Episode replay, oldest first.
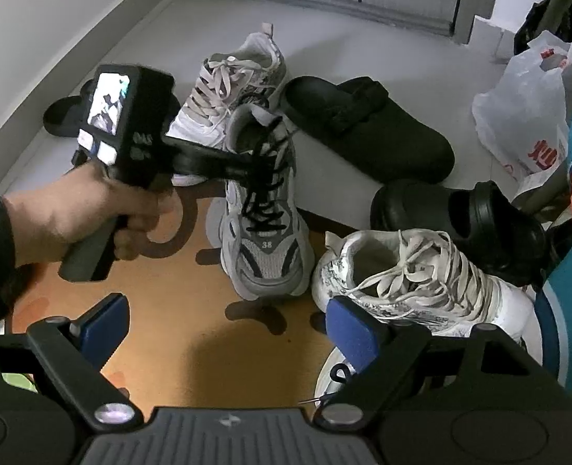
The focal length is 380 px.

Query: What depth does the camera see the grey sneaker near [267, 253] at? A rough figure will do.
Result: 43 centimetres
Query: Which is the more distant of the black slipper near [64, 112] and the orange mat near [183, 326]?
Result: The black slipper
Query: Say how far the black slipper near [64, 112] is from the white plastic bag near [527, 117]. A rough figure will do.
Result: 76 centimetres
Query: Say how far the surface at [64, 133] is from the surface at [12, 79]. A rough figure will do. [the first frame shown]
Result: 16 centimetres
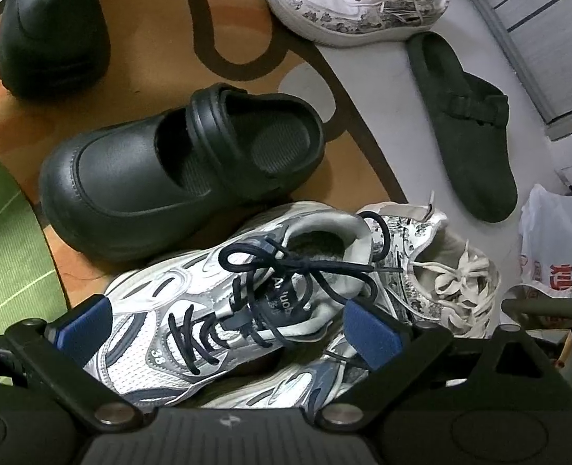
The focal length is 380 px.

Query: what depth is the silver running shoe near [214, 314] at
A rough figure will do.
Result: 25 centimetres
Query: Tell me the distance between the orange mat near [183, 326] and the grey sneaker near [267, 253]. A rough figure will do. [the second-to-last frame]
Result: 15 centimetres
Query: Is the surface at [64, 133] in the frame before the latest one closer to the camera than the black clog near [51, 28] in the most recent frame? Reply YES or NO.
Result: NO
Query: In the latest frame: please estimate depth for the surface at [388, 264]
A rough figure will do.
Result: 35 centimetres
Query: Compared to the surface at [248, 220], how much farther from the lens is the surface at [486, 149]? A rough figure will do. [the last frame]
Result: 11 centimetres
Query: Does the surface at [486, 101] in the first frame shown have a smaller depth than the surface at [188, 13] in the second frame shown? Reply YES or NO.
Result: NO
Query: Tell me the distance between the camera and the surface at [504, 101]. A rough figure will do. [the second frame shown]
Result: 44 centimetres
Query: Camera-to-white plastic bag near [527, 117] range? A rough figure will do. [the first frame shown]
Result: 45 centimetres
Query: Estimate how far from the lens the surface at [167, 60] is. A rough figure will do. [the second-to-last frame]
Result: 72 centimetres
